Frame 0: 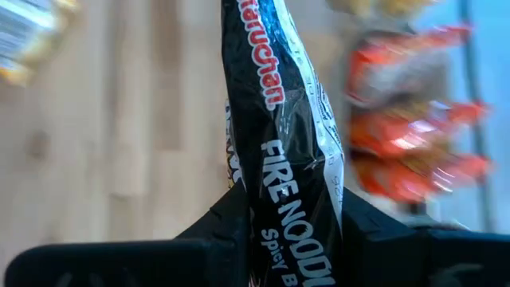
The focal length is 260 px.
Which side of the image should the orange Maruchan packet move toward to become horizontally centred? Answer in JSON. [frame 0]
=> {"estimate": "left"}
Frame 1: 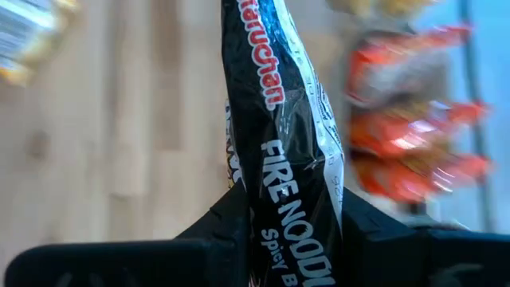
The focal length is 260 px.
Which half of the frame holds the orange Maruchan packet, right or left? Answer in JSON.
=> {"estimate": "right"}
